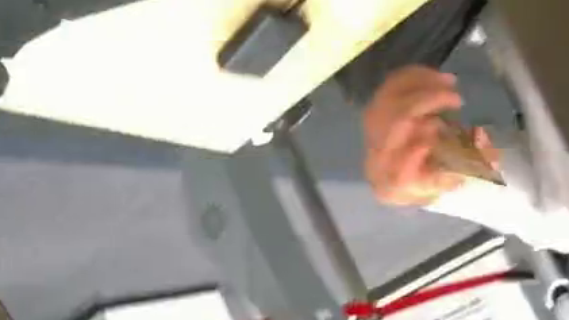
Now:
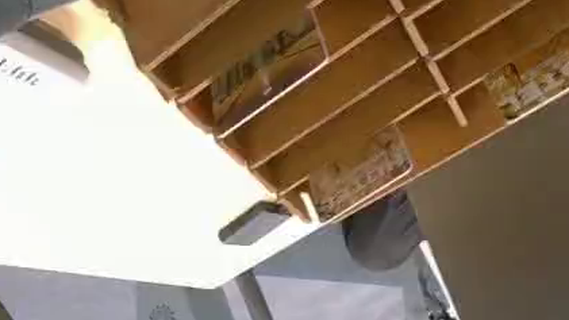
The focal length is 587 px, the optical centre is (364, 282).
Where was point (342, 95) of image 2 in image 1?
out of view
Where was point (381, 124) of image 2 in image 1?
out of view
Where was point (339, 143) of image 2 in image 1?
out of view
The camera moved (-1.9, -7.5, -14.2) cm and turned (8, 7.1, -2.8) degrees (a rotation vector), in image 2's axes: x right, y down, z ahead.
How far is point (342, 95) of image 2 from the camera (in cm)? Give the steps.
In image 1: out of view, so can't triangulate
Estimated depth ≈ 28.0 cm
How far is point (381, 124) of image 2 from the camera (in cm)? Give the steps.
In image 1: out of view, so can't triangulate
Estimated depth ≈ 29.8 cm
